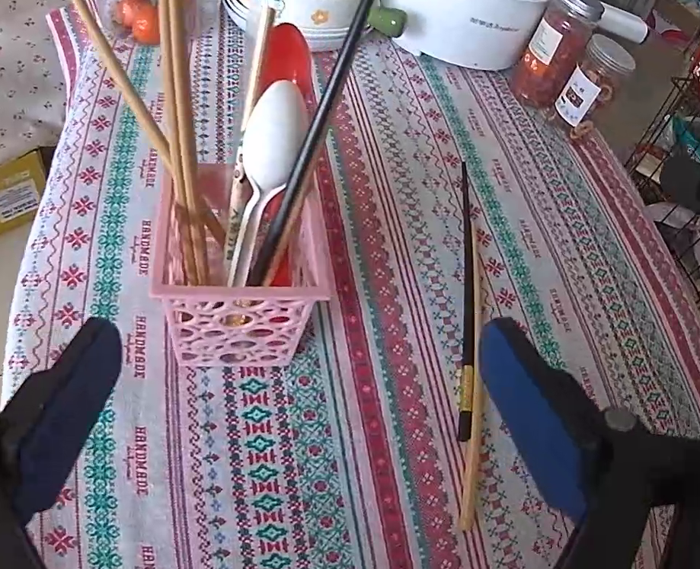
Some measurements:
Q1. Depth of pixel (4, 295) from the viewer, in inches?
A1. 20.9 inches

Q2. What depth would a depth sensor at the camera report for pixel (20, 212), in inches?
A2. 21.8 inches

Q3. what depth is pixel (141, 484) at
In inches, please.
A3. 8.8 inches

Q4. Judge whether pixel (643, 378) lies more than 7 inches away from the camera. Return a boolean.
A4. true

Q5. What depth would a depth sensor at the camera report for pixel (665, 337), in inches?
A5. 14.2 inches

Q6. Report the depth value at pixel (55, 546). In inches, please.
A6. 7.4 inches

